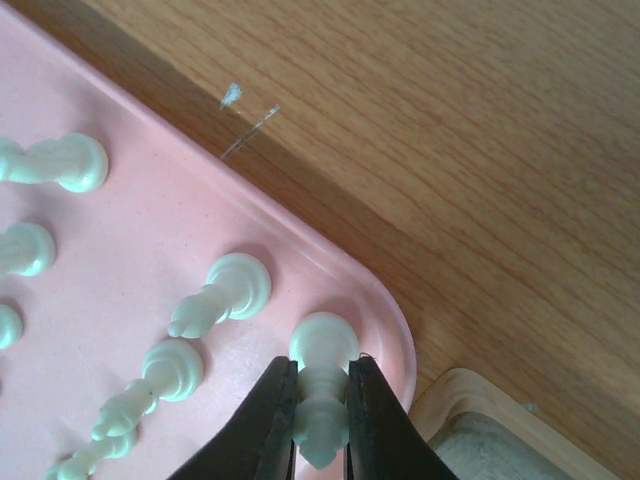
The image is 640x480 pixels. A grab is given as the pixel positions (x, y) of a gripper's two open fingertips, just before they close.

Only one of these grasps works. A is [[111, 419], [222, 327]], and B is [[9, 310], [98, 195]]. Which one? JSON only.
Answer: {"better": "A", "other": "misses"}

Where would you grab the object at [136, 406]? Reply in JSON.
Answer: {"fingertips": [[106, 379], [228, 374]]}

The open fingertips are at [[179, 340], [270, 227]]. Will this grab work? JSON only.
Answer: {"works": true}

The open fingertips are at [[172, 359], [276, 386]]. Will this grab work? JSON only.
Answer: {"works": false, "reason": "misses"}

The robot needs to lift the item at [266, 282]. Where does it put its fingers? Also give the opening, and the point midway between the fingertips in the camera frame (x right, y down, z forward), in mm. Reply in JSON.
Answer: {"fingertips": [[200, 238], [272, 340]], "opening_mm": 35, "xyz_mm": [-24, 14, 111]}

